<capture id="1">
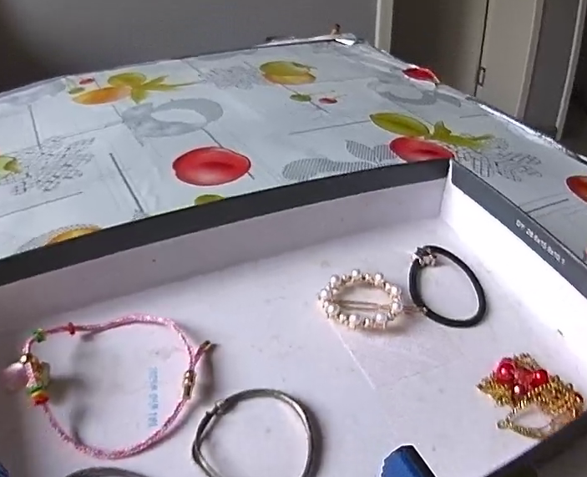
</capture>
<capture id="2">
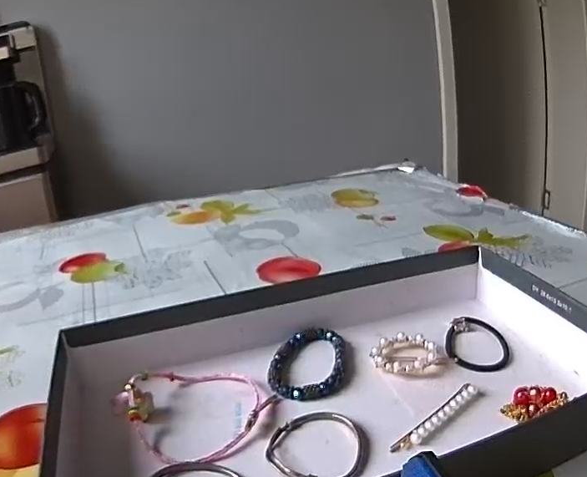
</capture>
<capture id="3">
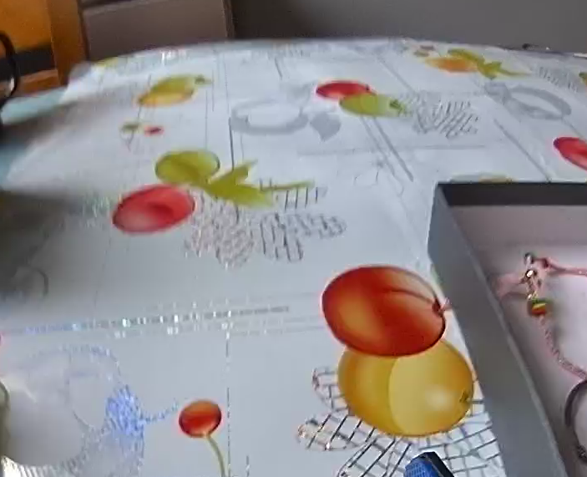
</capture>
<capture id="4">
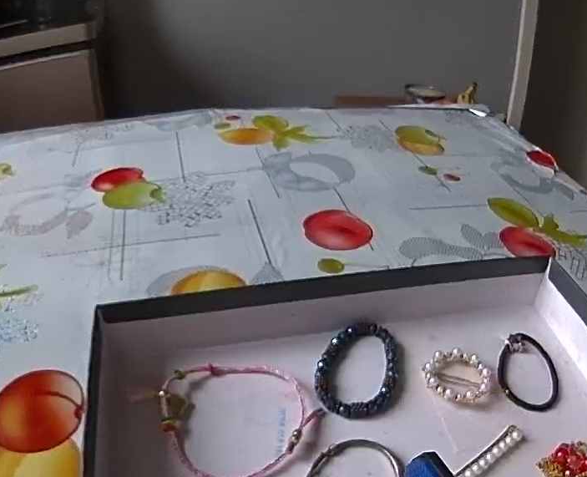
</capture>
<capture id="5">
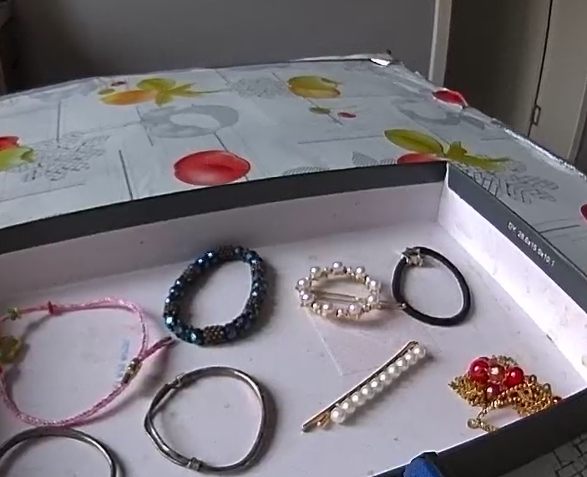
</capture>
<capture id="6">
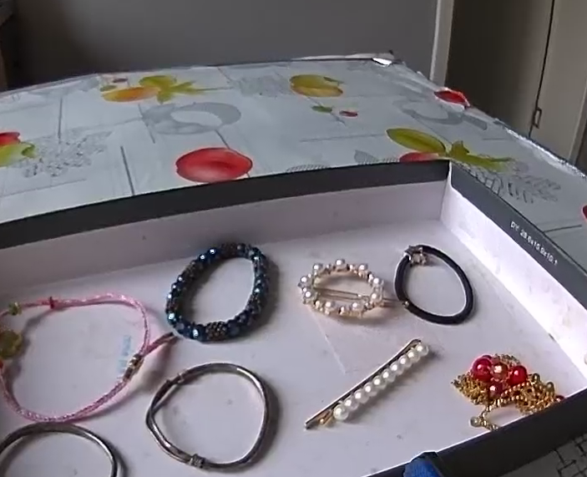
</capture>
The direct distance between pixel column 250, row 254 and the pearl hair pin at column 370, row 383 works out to 96 mm.
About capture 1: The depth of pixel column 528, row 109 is 2282 mm.
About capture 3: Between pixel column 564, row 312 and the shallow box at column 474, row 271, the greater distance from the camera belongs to pixel column 564, row 312.
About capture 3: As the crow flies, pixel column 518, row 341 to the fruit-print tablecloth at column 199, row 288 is 154 mm.
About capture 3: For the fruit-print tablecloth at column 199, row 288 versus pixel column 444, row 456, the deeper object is the fruit-print tablecloth at column 199, row 288.
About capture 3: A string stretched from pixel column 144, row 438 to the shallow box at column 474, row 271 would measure 144 mm.
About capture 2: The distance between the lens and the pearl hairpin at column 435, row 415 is 244 mm.
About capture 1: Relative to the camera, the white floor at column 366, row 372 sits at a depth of 214 mm.
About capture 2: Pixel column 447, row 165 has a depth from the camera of 1823 mm.
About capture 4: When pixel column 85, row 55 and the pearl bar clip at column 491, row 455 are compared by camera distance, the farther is pixel column 85, row 55.
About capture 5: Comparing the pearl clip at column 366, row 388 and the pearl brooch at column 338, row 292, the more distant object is the pearl brooch.
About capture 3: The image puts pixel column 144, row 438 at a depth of 179 mm.
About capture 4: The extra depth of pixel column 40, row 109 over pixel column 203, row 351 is 711 mm.
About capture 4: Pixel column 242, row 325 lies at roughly 287 mm from the camera.
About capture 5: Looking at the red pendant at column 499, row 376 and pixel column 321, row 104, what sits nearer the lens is the red pendant at column 499, row 376.
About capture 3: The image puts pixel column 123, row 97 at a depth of 481 mm.
